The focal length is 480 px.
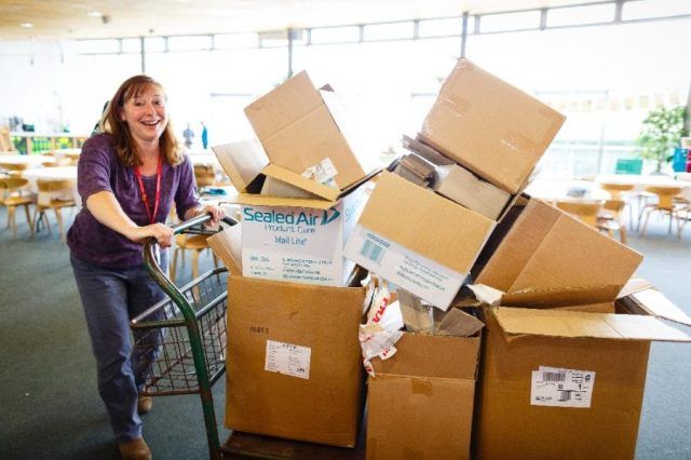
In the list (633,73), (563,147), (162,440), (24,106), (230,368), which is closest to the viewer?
(230,368)

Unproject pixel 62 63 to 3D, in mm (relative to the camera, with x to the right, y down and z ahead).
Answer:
(-7174, -4222, 12070)

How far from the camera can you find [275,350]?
4.96 ft

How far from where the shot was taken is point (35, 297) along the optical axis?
11.8 feet

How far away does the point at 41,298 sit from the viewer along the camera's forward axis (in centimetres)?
357

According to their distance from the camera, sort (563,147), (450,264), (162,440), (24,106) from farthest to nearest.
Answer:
(24,106)
(563,147)
(162,440)
(450,264)

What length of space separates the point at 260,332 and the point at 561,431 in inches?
36.1

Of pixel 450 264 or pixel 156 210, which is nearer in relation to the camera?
pixel 450 264

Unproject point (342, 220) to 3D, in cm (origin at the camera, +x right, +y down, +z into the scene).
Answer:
(-1, -3, 144)

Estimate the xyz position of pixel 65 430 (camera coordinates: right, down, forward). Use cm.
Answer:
(-122, 87, 208)

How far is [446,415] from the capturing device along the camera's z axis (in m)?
1.35

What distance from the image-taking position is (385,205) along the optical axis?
1291 millimetres

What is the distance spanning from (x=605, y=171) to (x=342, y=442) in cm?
897

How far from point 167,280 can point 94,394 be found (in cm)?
142

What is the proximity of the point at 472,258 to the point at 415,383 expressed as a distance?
1.29ft

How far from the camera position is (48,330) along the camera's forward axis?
3020 mm

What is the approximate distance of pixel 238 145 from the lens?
1.64 meters

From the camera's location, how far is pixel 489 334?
4.32 ft

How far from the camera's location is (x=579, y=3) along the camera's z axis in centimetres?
749

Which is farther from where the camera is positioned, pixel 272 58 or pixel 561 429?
pixel 272 58

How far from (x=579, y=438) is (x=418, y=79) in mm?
8430

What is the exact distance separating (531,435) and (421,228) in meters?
0.67
